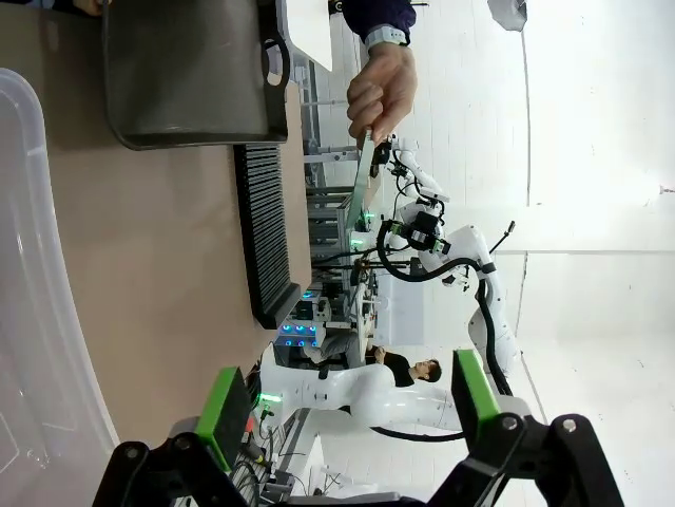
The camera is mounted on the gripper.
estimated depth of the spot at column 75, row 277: 0.31 meters
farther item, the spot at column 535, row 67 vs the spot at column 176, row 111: The spot at column 535, row 67
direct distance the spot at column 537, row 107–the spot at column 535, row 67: 0.46 meters
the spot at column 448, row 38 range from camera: 3.59 meters
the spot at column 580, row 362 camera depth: 3.93 meters
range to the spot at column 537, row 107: 3.62 meters
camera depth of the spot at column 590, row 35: 3.14 meters
